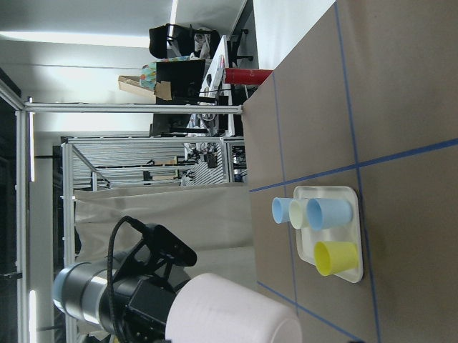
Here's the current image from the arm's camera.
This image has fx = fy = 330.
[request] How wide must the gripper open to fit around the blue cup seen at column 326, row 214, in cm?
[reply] 6.1 centimeters.
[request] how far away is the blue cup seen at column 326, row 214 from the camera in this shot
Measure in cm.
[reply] 72.4 centimeters.
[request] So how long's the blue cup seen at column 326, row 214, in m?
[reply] 0.100 meters.
